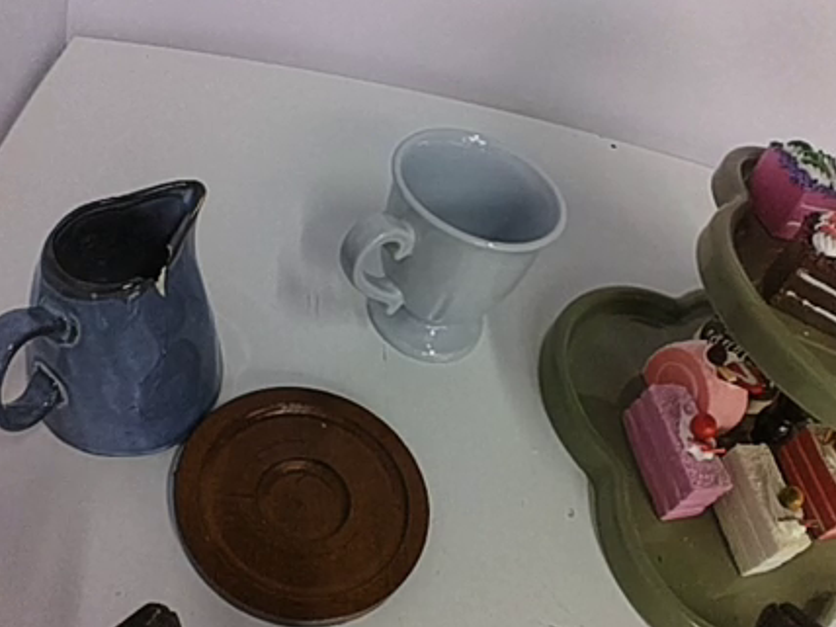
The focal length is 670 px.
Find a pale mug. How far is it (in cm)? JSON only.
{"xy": [450, 237], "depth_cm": 28.2}
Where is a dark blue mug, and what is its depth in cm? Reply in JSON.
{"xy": [116, 329], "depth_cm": 21.8}
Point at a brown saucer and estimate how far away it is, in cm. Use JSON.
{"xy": [299, 491], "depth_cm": 27.0}
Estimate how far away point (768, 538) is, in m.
0.305
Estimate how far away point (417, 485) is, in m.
0.288
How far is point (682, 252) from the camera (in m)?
0.514
